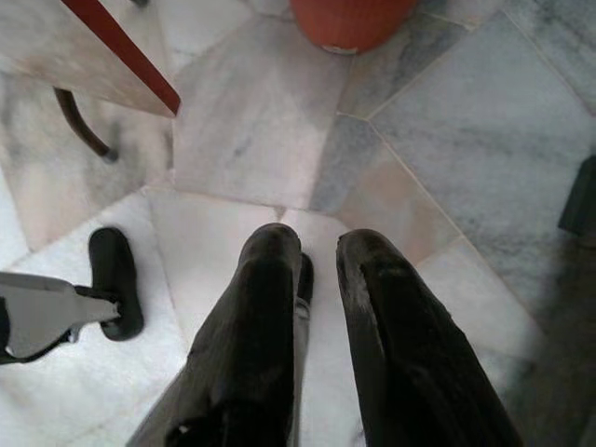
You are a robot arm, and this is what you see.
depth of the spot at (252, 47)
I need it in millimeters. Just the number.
654
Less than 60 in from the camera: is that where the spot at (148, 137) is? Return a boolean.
true
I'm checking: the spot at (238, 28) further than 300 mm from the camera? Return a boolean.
true
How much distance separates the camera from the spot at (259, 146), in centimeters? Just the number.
65.6
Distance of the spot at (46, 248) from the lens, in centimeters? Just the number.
67.1
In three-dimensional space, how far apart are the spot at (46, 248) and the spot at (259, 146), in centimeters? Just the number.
42.5
